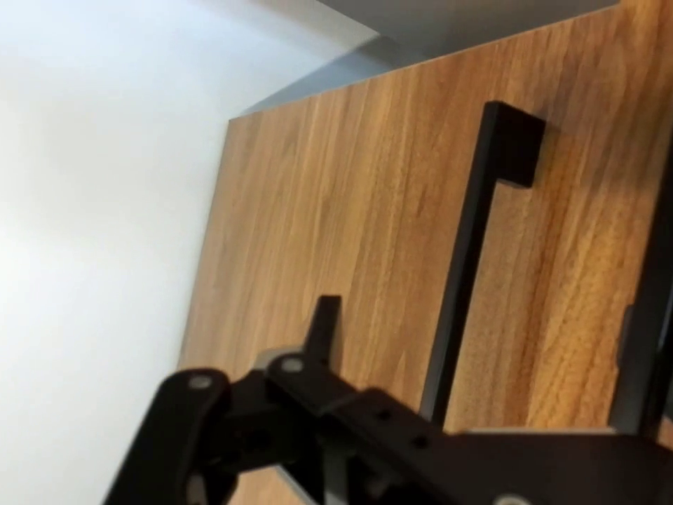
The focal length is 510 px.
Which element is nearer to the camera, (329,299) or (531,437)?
(531,437)

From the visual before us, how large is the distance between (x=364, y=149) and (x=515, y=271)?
183 mm

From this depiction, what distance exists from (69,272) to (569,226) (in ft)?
2.027

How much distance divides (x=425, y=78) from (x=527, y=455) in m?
0.291

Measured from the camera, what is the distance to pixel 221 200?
68.2 centimetres

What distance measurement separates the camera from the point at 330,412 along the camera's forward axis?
3.62 inches

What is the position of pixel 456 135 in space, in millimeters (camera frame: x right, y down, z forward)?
(71, -69, 299)

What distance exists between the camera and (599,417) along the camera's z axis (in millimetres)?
195

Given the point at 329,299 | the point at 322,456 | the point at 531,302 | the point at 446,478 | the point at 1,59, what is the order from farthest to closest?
the point at 1,59, the point at 531,302, the point at 329,299, the point at 322,456, the point at 446,478

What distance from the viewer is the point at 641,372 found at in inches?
5.02

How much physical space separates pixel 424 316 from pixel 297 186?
228 millimetres

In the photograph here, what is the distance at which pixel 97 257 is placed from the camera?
0.674 metres

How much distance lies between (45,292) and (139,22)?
351 millimetres

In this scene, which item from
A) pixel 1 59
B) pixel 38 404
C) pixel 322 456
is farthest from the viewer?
pixel 38 404

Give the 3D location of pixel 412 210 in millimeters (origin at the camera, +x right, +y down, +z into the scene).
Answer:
(49, -27, 326)

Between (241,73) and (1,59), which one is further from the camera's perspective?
(241,73)

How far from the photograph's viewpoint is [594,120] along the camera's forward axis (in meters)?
0.219

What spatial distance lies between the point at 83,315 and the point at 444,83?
1.828ft

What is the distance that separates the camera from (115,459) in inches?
28.20

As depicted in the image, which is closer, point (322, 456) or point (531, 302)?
point (322, 456)

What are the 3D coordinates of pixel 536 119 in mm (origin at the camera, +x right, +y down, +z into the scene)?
(96, -64, 239)

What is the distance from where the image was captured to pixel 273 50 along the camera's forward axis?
739 mm

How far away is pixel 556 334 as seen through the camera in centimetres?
21.8
